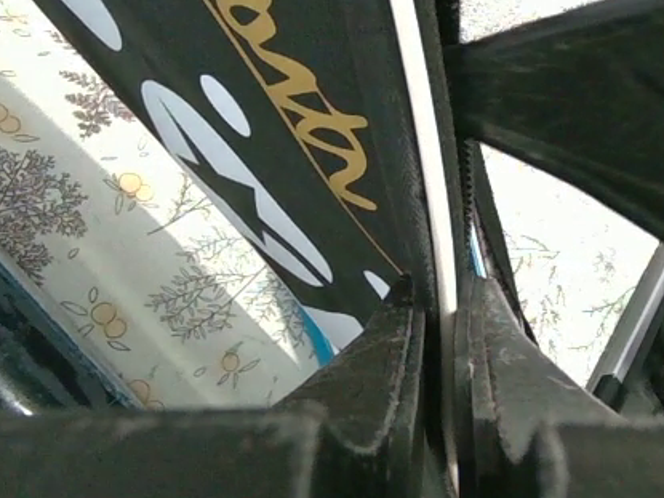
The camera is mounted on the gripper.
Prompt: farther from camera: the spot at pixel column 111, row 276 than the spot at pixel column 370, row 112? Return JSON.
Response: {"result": true}

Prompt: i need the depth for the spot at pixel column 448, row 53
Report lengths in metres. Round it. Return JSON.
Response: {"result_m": 0.11}

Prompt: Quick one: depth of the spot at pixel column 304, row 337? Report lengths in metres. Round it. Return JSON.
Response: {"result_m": 0.36}

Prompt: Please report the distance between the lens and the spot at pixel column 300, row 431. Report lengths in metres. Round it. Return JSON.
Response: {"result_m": 0.04}

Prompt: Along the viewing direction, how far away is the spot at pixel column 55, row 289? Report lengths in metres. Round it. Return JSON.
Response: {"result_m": 0.31}

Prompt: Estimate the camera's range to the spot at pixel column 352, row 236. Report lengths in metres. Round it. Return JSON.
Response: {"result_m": 0.15}

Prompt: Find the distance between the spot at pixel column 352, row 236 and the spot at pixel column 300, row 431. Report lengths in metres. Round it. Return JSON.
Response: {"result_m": 0.12}

